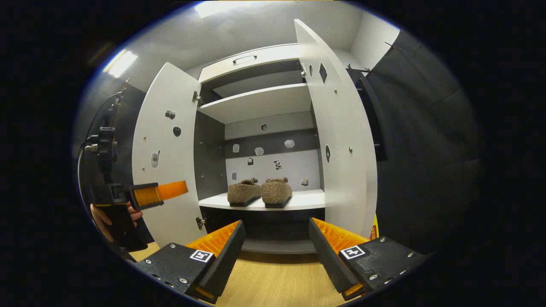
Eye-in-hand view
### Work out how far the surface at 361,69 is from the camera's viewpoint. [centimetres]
The surface at 361,69 sits about 73.6 cm away.

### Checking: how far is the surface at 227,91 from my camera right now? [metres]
Estimated at 0.614 m.

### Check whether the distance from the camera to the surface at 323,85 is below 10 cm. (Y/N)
N

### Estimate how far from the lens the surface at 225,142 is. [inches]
28.7 in or so.

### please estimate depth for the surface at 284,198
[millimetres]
About 360 mm from the camera.

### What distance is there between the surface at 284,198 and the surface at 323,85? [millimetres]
About 326 mm, straight-line.

